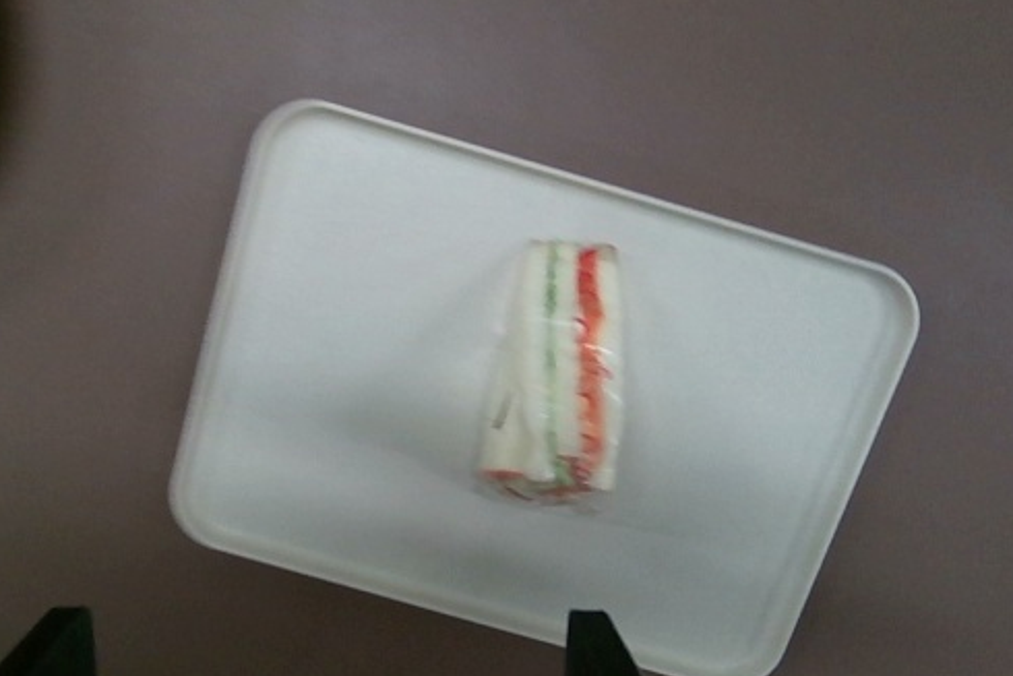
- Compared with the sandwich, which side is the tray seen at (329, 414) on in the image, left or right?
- left
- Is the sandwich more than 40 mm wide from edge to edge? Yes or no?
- yes
